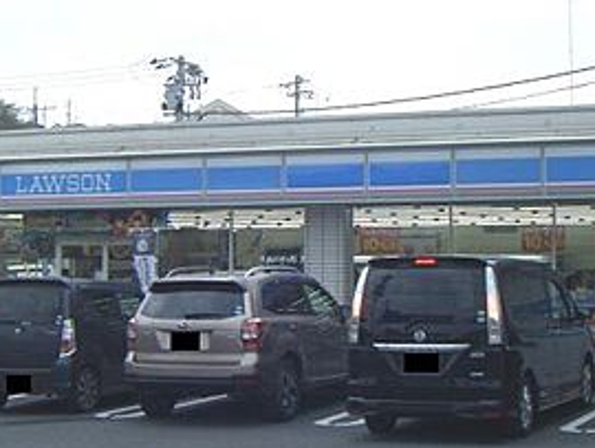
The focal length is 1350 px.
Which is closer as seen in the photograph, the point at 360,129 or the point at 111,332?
the point at 111,332

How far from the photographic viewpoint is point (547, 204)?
72.4 ft

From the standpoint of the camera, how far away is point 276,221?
23847mm

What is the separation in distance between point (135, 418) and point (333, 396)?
3.21m

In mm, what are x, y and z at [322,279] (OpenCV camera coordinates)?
(435, 946, 23130)

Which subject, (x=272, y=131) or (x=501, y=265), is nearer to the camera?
(x=501, y=265)

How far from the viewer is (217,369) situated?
1614 centimetres

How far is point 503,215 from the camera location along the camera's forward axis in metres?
22.4

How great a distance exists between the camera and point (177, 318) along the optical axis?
1643 cm

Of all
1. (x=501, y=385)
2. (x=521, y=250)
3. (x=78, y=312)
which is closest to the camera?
(x=501, y=385)

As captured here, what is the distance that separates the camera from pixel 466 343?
1429cm

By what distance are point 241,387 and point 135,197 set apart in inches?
343

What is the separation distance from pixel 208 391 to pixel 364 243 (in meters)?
7.62

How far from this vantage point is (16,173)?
82.2 ft

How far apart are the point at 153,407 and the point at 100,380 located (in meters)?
1.50

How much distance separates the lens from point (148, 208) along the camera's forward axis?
24336 millimetres

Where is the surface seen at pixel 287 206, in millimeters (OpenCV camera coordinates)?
(-171, -303, 23322)

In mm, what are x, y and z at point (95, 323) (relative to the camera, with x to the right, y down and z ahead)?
(-2713, 1335, 18117)

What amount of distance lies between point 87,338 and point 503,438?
603cm

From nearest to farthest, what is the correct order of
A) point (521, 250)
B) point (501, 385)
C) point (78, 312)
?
point (501, 385) < point (78, 312) < point (521, 250)

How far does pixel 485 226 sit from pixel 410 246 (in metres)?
1.37

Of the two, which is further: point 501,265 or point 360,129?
point 360,129

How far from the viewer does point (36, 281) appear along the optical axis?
17.8m
